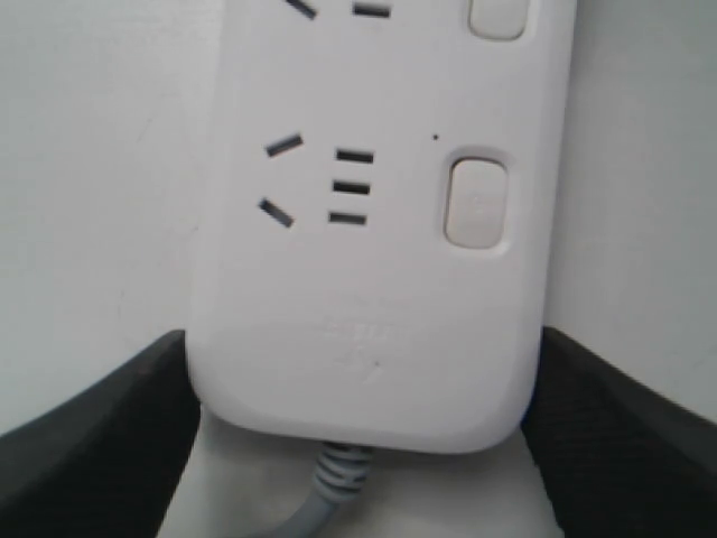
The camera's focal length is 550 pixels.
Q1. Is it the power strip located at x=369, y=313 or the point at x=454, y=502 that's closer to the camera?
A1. power strip located at x=369, y=313

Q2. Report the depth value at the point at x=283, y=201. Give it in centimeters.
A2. 10.5

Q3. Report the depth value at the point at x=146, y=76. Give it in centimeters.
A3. 14.2

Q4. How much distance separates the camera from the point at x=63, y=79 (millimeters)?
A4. 142

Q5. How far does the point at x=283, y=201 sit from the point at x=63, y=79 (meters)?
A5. 0.079

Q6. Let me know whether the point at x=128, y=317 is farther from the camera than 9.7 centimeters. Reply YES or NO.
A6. YES

